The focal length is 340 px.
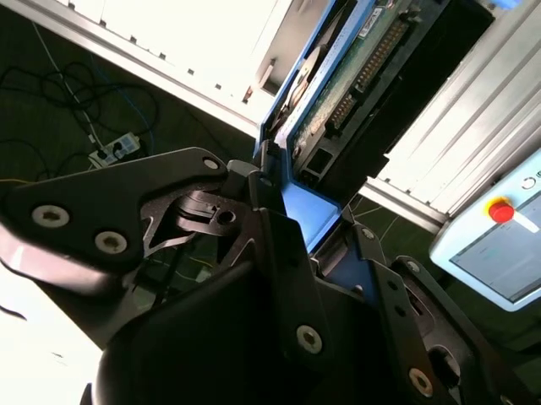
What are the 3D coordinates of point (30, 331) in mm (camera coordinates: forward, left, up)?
(72, 52, -29)

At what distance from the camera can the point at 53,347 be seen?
0.229ft

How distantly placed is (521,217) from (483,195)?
0.224 feet

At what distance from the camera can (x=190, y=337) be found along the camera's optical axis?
62 mm

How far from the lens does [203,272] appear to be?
1731mm

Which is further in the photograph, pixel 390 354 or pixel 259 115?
pixel 259 115

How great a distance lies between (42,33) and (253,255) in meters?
1.50

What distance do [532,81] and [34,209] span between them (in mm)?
544

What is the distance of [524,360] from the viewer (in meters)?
1.88

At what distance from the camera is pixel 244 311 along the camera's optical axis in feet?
0.24

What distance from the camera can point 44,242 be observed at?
0.203 ft

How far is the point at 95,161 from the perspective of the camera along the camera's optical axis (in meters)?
1.42

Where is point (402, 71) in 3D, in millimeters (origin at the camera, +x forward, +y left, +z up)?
(108, -44, 42)

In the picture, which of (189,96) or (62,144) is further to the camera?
(62,144)

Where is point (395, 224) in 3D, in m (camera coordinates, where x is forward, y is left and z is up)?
(1.558, -0.587, -0.109)

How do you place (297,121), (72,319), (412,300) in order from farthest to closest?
(297,121) → (412,300) → (72,319)

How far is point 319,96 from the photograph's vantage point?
0.15 m

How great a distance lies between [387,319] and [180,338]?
5.1cm

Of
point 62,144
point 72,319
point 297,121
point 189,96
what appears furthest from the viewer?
point 62,144

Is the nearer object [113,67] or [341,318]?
[341,318]

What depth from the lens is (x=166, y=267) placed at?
1.71 metres

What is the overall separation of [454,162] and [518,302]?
0.945 ft

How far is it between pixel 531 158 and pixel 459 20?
448mm
